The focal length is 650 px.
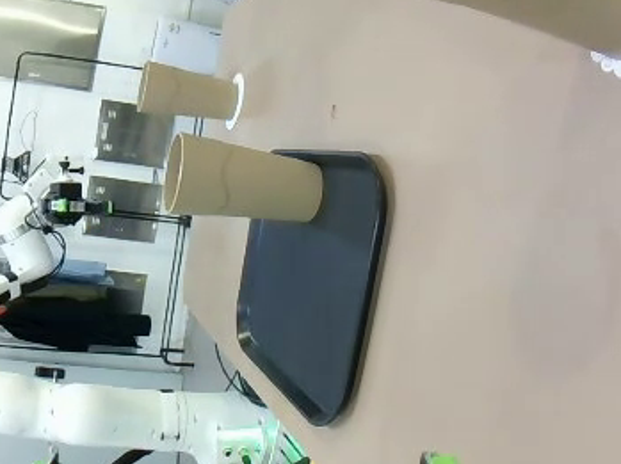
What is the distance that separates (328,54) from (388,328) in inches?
13.39

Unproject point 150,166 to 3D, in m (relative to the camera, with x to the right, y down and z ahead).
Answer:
(-1.083, -0.460, 4.304)

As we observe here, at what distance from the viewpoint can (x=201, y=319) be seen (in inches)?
42.87

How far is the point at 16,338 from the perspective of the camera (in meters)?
4.050

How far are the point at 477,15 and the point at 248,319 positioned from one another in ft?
1.684

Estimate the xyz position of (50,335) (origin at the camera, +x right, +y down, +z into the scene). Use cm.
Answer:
(-176.1, 68.8, 410.2)

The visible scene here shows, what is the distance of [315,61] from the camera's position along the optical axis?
75.3 cm

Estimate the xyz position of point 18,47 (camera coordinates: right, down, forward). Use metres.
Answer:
(-1.906, -1.277, 3.892)

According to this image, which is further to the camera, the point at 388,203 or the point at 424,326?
the point at 388,203

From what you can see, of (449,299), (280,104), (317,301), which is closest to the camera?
(449,299)

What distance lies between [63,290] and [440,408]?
407.3cm

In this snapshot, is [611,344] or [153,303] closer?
[611,344]

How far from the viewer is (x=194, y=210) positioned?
64.4 centimetres

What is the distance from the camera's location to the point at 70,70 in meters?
4.036

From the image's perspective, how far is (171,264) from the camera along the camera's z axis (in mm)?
4411

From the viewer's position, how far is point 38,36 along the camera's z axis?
3933 millimetres

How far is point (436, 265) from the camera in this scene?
1.591 feet

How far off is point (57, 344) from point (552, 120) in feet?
13.992

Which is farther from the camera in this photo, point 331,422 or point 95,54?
point 95,54

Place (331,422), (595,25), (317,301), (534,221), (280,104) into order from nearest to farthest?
(595,25)
(534,221)
(331,422)
(317,301)
(280,104)

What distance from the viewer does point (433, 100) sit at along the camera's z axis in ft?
1.686

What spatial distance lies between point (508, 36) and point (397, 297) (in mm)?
226

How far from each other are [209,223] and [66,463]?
3792mm
